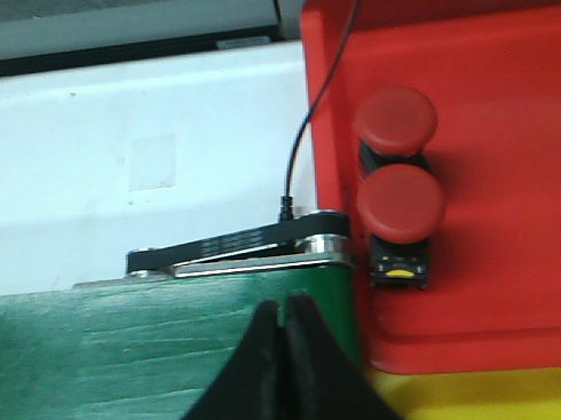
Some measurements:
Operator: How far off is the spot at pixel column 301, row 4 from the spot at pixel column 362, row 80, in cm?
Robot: Approximately 6.7 cm.
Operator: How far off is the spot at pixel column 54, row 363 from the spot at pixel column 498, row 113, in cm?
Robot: Approximately 28.0 cm.
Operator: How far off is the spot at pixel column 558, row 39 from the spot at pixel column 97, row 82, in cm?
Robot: Approximately 31.4 cm.
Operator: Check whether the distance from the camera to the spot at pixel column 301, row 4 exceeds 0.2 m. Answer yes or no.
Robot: Yes.
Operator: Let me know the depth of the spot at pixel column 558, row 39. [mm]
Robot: The depth is 361 mm.
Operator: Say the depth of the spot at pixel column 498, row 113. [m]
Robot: Somewhere near 0.345 m.
